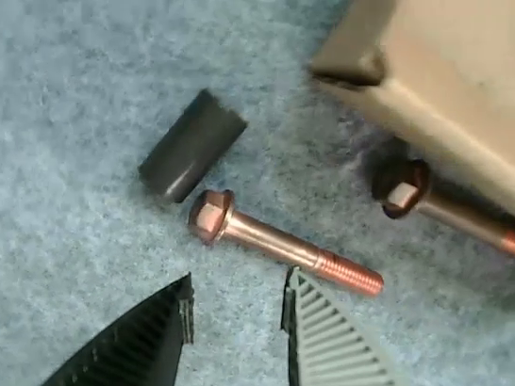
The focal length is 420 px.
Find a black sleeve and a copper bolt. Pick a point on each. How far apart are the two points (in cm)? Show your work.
Black sleeve: pixel (192, 145), depth: about 12.7 cm
Copper bolt: pixel (285, 243), depth: about 14.7 cm
Gap across the image: about 4.3 cm
Depth gap = 14.7 - 12.7 = 2.0 cm
Total distance = sqrt(gap across the image^2 + depth gap^2) = sqrt(4.3^2 + 2.0^2) = 4.7 cm
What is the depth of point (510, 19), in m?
0.126
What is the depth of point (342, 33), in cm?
11.4
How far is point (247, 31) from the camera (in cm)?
13.0
